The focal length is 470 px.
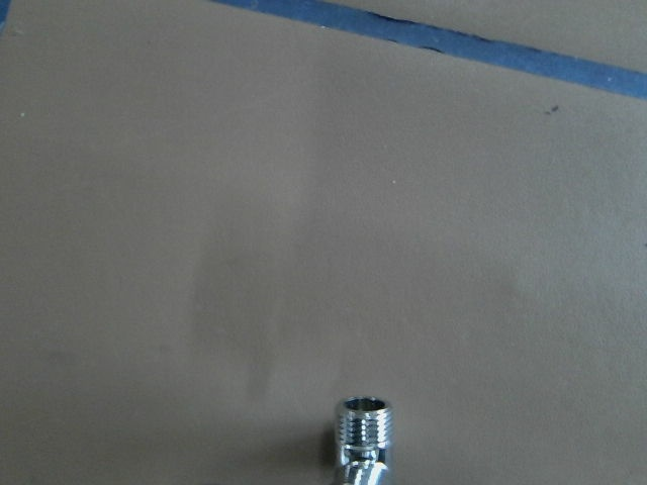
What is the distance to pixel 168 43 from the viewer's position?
0.20 metres

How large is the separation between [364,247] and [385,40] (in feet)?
0.28

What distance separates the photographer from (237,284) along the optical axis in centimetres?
19.6

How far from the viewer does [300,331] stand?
19.4cm

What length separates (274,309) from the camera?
7.68 inches

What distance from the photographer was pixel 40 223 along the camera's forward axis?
0.20m

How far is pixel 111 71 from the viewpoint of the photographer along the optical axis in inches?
7.92

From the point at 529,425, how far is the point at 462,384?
3.1 cm

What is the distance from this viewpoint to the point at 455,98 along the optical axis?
189 millimetres

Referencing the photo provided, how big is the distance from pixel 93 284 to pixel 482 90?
0.18 m

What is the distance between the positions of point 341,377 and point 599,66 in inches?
6.37

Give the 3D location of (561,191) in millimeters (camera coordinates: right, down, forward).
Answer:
(94, -20, 185)

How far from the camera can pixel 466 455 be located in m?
0.19

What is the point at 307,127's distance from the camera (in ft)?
0.64

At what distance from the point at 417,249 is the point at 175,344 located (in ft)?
0.36

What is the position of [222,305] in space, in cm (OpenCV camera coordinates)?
(-4.3, 2.7, 19.7)

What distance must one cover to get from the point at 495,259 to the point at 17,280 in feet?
0.67

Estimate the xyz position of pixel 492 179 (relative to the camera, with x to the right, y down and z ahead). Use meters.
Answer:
(0.067, -0.025, 0.188)
